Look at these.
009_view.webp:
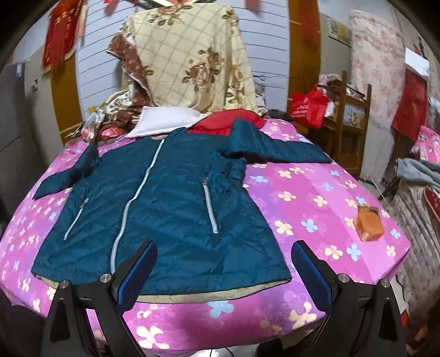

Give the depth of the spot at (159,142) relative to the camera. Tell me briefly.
About 65 cm.

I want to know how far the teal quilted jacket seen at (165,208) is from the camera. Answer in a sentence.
That's 33 cm.

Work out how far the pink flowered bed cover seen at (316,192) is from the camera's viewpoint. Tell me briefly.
Around 41 cm.

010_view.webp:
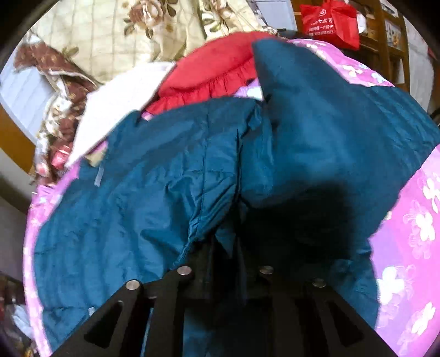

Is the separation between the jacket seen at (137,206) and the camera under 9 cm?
No.

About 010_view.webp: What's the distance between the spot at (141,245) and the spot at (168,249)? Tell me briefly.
Close to 3 cm.

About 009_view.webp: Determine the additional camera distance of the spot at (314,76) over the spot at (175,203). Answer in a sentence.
The spot at (314,76) is farther by 73 cm.

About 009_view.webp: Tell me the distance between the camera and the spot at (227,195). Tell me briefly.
Close to 36 cm.

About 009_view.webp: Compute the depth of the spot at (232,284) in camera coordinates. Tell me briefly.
Maybe 22 cm.

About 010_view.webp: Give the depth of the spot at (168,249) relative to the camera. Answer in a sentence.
It's about 14 cm away.

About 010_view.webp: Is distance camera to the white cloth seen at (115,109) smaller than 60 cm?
Yes.

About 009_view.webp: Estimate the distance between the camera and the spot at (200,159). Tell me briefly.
Approximately 51 cm.

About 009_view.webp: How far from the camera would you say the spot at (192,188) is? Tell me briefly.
Somewhere near 38 cm.

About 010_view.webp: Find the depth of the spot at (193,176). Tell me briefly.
15 cm.

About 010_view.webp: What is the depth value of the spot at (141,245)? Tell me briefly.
Looks like 14 cm.

